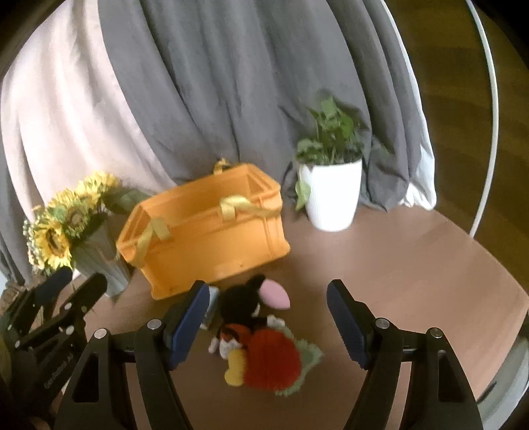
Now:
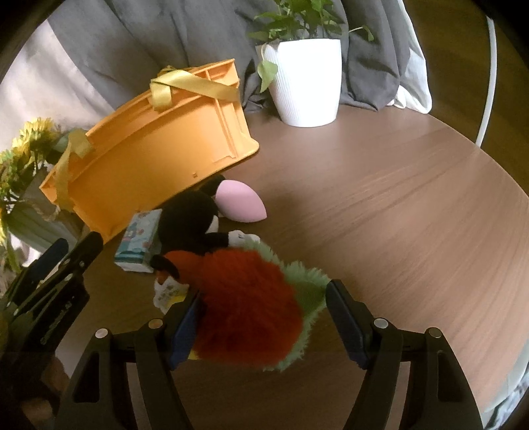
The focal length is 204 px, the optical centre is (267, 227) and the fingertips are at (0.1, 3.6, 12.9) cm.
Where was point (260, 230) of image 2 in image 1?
[286, 315]
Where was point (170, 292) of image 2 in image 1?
[232, 347]
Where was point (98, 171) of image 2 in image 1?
[170, 250]
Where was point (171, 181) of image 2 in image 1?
[223, 267]
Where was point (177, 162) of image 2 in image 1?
[230, 255]
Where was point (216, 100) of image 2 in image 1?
[264, 217]
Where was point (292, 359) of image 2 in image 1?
[293, 389]
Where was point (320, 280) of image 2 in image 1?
[315, 352]
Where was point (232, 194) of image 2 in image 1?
[270, 290]
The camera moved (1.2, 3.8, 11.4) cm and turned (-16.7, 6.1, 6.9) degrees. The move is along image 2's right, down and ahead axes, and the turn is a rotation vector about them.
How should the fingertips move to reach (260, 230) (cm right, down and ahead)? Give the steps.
Same point in image 1: (286, 315)
Lens distortion: too large to triangulate
Estimated depth ≈ 19.8 cm
Right of the camera = (x - centre x) × depth / focal length = (260 - 267) × 19.8 / 204 = -0.7 cm
Down from the camera = (y - centre y) × depth / focal length = (230 - 227) × 19.8 / 204 = 0.3 cm
From the fingertips = (right, down, depth) - fingertips = (-0.7, 0.3, 19.8) - (0.1, 3.6, 12.9) = (-0.8, -3.3, 6.9) cm
Between the fingers? no
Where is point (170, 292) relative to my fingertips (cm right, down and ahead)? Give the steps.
Same point in image 1: (232, 347)
Lens distortion: too large to triangulate
Estimated depth ≈ 11.5 cm
Right of the camera ≈ -6.2 cm
Down from the camera ≈ 4.1 cm
From the fingertips = (right, down, depth) - fingertips = (-6.2, 4.1, 11.5) - (0.1, 3.6, 12.9) = (-6.3, 0.5, -1.4) cm
Between the fingers? no
